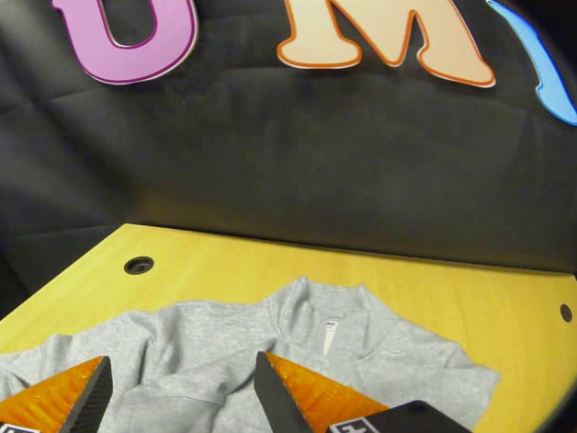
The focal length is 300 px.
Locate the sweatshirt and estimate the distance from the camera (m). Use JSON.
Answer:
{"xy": [235, 342], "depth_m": 0.328}

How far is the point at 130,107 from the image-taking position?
41.8 centimetres

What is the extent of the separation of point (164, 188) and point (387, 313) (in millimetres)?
445

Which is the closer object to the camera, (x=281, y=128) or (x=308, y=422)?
(x=308, y=422)

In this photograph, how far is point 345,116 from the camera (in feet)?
1.394

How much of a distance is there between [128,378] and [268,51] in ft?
1.710

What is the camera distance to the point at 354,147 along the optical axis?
446 millimetres

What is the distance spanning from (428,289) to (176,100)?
1.727 ft

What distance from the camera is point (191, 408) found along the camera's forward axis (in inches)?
8.05

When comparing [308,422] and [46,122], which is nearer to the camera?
[308,422]

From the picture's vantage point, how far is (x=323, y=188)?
484 millimetres

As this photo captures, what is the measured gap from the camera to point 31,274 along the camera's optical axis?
565 mm

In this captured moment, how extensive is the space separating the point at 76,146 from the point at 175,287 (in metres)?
0.365

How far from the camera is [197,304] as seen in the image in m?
0.379

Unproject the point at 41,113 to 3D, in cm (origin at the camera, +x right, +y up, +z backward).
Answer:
(-44.6, 24.9, -38.9)

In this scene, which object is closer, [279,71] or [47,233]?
[279,71]

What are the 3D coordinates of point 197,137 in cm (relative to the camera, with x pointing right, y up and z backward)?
(-14.0, 14.9, -44.9)

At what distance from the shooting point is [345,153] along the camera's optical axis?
0.453 meters
